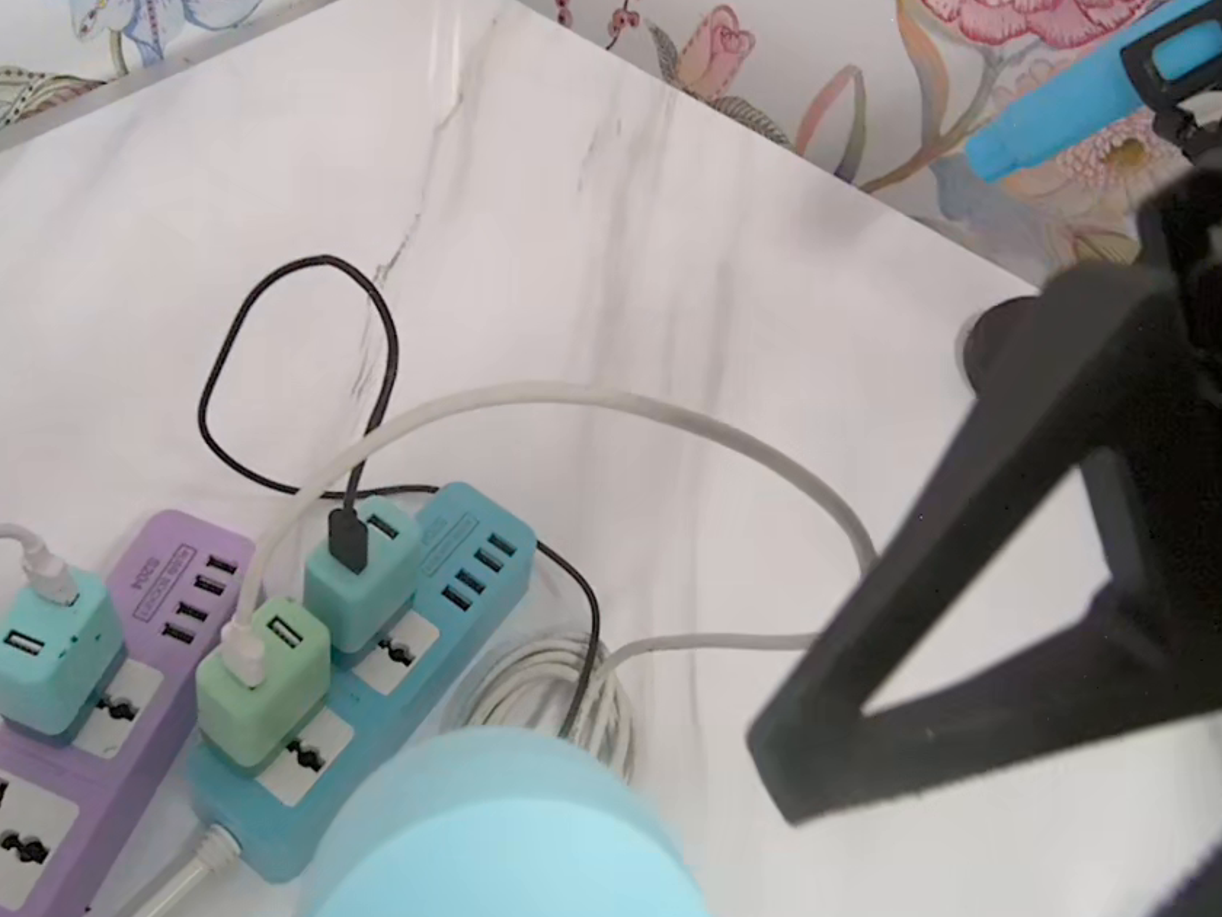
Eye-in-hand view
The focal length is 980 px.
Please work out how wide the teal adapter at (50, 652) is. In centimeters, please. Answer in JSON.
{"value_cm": 4}
